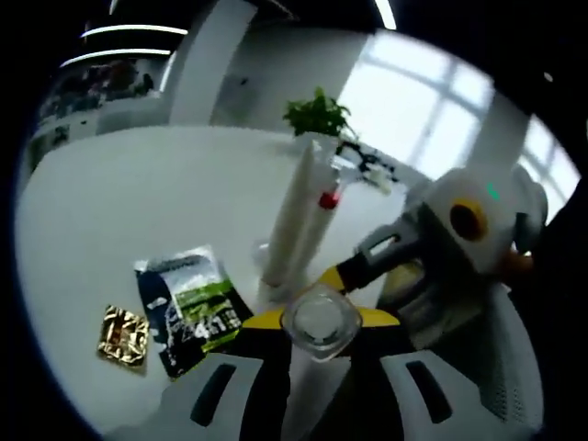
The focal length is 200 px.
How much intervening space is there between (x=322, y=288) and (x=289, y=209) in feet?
0.269

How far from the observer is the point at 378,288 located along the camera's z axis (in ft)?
1.006

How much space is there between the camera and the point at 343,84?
1.880 metres

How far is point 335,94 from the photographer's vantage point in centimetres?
196.1

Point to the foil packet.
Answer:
(124,337)

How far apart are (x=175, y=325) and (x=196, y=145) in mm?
649

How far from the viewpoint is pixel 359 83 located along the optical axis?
1.804m

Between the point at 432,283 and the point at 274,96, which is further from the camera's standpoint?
the point at 274,96

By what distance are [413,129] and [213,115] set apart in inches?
120.20

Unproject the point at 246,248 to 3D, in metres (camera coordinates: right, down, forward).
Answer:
(-0.098, 0.032, 0.276)

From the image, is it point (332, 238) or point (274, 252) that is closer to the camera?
point (274, 252)

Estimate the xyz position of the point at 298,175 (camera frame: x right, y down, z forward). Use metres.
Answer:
(-0.011, -0.036, 0.136)

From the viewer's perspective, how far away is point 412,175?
76.27 inches

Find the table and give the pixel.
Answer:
[138,193]

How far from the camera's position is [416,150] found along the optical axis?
1.827 meters

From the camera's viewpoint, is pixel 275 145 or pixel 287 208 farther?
pixel 275 145

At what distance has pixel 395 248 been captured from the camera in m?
0.138

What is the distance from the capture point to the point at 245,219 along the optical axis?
334 millimetres

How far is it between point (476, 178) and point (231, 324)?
23.3cm
